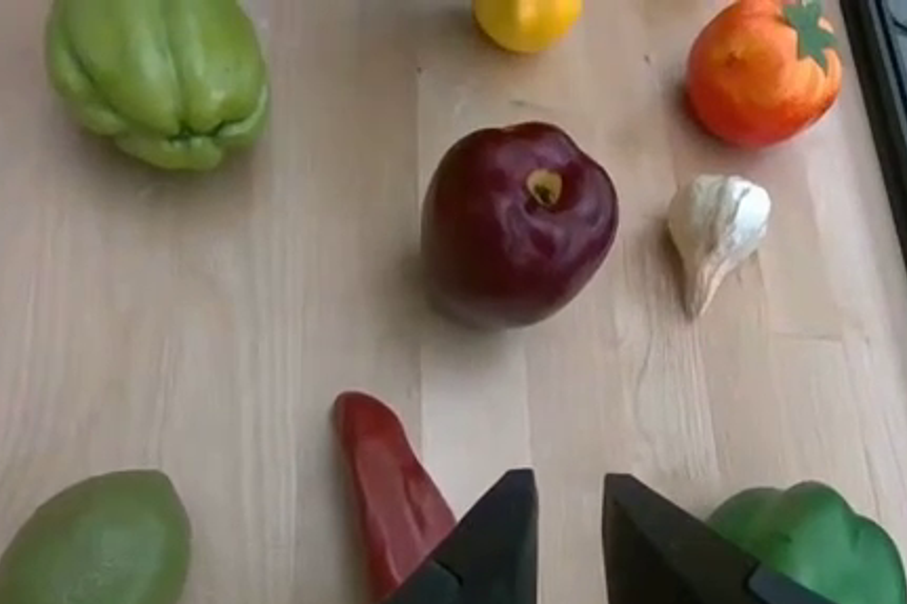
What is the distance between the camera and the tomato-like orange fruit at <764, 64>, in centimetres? 33.8 centimetres
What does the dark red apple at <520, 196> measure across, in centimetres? 7.0 centimetres
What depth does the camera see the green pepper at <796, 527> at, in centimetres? 24.7 centimetres
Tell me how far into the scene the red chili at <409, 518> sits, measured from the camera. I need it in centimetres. 23.0 centimetres
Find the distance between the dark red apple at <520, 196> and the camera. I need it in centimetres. 23.0 centimetres
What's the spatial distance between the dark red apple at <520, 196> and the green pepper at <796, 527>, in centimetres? 15.4 centimetres
